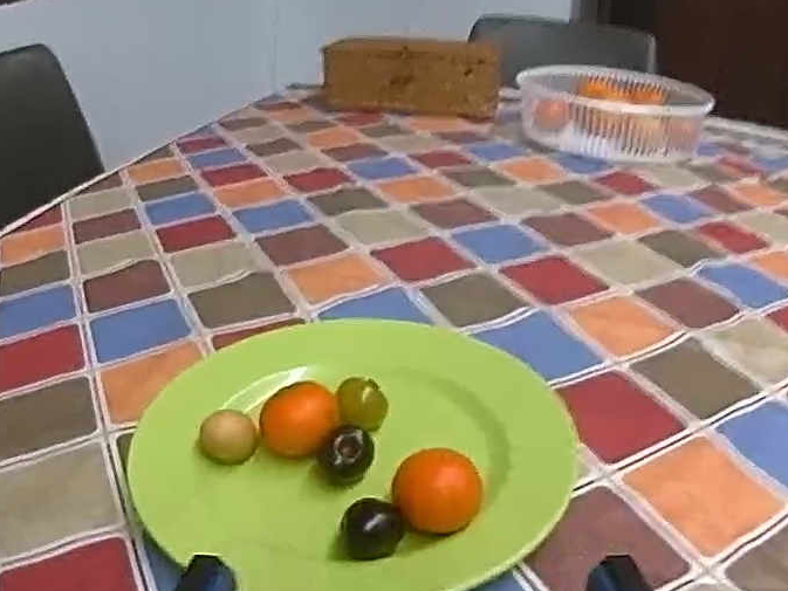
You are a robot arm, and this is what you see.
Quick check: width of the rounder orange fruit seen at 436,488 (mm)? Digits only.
39
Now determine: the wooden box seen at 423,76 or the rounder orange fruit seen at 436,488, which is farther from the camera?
wooden box
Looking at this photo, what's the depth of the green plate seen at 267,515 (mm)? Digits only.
325
